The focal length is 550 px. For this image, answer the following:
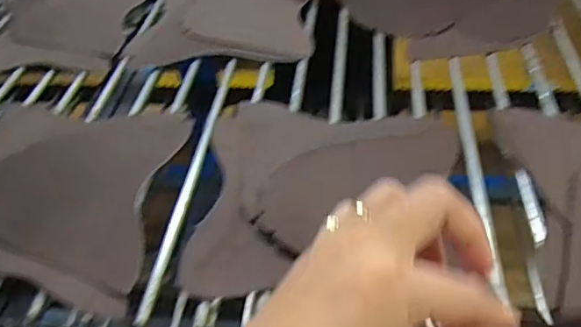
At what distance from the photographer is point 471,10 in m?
0.943

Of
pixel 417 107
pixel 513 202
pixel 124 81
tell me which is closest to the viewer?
pixel 513 202

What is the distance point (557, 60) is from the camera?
0.799 meters

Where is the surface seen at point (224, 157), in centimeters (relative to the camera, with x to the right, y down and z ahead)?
(-8.3, -0.8, 68.5)

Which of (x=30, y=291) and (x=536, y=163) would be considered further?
(x=536, y=163)

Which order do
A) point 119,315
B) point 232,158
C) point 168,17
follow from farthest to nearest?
point 168,17
point 232,158
point 119,315

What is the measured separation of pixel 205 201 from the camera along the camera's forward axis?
0.634 m

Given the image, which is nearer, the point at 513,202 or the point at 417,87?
the point at 513,202

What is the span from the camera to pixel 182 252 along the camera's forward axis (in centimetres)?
58.9

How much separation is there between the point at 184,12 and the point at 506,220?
2.105ft

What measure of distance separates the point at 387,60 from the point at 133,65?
40.1 cm

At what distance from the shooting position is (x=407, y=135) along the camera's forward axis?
2.341ft

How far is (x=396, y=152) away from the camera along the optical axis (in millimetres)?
687

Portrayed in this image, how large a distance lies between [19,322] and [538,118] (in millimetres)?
656

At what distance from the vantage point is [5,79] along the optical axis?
2.935ft

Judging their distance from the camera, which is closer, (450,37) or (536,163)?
(536,163)

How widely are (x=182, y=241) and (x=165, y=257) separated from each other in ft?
0.082

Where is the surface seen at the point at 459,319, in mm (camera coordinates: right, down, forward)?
(62, 57, 200)

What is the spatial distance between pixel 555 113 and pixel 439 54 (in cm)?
19.9

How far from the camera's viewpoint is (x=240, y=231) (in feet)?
1.953

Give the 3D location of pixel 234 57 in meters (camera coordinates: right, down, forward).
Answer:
(-0.089, -0.170, 0.874)

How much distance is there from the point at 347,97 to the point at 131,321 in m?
0.423

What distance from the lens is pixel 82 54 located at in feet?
2.876
